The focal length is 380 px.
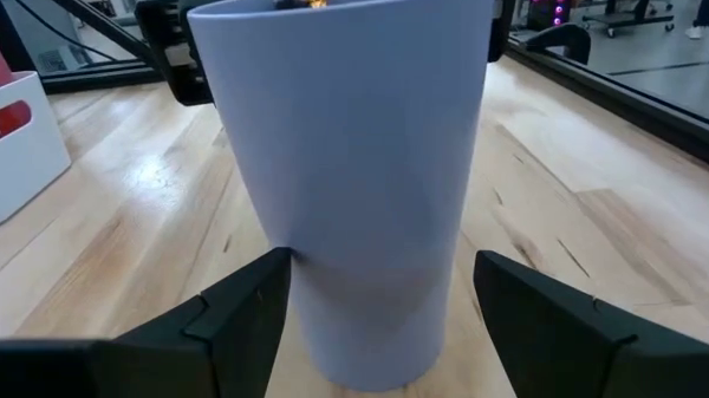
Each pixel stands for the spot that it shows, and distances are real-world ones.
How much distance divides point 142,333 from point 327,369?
0.314 ft

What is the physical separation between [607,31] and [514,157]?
14.621 feet

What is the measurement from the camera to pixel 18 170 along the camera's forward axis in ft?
0.940

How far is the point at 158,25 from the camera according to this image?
6.91 inches

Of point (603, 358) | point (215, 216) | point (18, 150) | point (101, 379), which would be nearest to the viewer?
point (101, 379)

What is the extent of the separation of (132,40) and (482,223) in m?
0.626

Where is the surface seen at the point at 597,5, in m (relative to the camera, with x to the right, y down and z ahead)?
(2.334, -1.866, 3.727)

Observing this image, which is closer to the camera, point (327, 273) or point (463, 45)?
point (463, 45)

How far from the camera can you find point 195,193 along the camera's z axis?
0.943 ft

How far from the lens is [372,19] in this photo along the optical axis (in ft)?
0.220

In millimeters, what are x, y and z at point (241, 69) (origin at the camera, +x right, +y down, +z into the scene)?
(-23, -26, 77)

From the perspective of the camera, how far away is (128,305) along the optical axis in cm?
19.2

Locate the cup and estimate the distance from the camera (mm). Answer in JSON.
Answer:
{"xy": [348, 162], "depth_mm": 83}

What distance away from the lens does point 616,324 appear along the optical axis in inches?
2.58

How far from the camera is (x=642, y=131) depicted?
0.302m

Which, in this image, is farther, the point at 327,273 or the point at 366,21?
the point at 327,273

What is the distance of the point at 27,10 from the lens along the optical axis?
0.587m
